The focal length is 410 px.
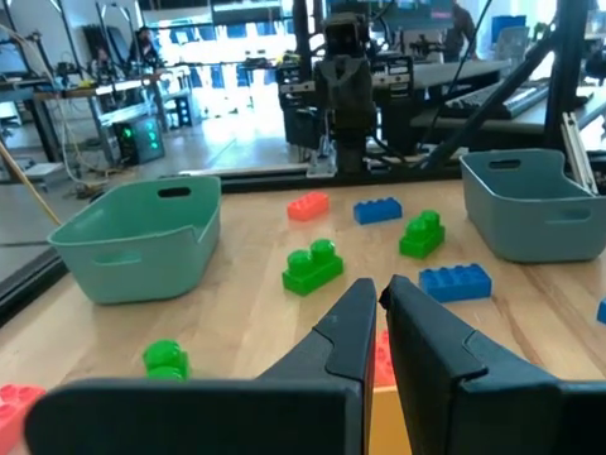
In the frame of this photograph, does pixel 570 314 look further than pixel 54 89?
No

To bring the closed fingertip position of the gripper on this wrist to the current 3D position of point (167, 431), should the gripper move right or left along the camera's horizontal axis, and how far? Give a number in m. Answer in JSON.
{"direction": "left", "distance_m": 0.032}

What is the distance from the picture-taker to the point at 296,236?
22.10 inches

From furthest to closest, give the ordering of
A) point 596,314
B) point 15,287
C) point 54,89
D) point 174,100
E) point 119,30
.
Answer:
point 174,100 > point 119,30 > point 54,89 > point 15,287 > point 596,314

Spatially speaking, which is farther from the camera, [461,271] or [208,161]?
[208,161]

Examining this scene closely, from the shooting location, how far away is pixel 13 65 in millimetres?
4347

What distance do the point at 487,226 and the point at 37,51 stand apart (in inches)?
205.48

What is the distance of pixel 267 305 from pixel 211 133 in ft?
18.303

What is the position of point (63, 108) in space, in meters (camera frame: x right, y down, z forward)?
(-2.673, -1.341, 4.847)

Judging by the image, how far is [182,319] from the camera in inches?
16.23

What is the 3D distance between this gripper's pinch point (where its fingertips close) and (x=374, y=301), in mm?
22

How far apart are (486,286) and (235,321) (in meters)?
0.243

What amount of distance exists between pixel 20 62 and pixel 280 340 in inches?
206.42

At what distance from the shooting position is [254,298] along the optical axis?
431 mm

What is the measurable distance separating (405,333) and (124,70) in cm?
564.1

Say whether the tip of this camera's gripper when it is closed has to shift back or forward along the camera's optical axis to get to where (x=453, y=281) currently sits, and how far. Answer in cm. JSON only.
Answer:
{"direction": "forward", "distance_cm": 27.3}

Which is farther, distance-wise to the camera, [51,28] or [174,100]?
[174,100]

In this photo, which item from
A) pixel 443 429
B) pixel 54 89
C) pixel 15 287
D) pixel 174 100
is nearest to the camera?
pixel 443 429

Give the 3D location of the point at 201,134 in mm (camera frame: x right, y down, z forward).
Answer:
(-1354, -1252, 5682)

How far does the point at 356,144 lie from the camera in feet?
2.376

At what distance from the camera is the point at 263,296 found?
432 millimetres

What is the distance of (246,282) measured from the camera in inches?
18.26

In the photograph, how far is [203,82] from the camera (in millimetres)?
5356

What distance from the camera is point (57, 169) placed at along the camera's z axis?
4.499m

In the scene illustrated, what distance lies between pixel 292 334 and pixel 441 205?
1.149ft

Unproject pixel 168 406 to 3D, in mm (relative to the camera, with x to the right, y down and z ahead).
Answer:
(-11, 15, 36)

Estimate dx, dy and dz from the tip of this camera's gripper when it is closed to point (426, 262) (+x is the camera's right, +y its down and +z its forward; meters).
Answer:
(0.122, 0.020, 0.351)
